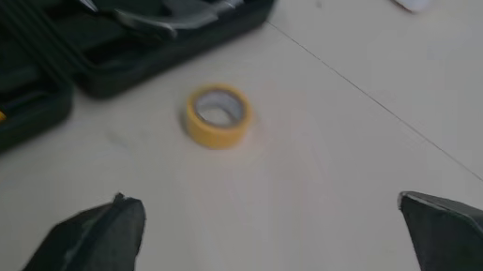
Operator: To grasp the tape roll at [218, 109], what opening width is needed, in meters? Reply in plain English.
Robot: Edge to edge, the tape roll at [218, 109] spans 0.047 meters.
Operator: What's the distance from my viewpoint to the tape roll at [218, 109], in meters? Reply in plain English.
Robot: The camera is separated from the tape roll at [218, 109] by 0.281 meters.
